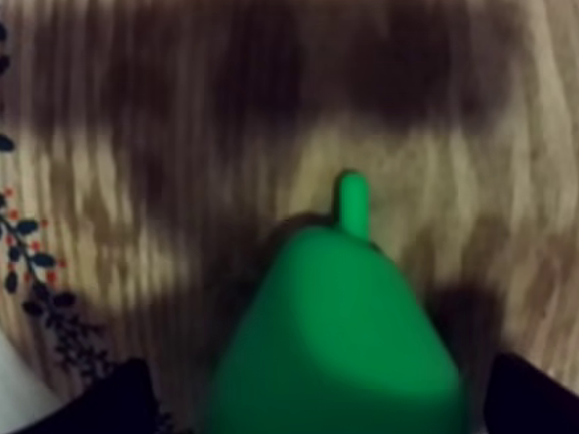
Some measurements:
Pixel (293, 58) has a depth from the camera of thirteen centimetres.
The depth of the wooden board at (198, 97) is fourteen centimetres.
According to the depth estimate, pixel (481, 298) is fifteen centimetres from the camera.
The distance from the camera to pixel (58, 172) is fourteen centimetres.
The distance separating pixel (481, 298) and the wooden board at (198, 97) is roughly ten centimetres.
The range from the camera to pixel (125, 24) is thirteen centimetres.
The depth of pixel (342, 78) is fourteen centimetres.
